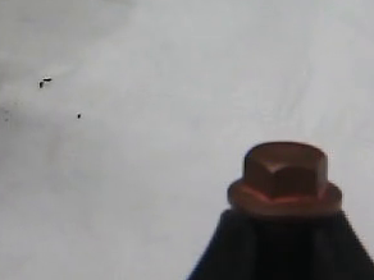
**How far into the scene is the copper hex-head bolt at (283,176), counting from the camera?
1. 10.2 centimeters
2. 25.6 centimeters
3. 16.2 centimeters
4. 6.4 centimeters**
1. 10.2 centimeters

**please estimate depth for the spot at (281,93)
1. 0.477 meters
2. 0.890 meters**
1. 0.477 meters

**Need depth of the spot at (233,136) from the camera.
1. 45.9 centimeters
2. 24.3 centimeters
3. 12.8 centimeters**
1. 45.9 centimeters

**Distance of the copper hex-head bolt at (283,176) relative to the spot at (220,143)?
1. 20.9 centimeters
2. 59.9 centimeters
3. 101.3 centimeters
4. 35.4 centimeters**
4. 35.4 centimeters

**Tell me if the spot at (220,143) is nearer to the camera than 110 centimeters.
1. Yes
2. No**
1. Yes

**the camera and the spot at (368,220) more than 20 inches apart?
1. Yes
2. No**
2. No

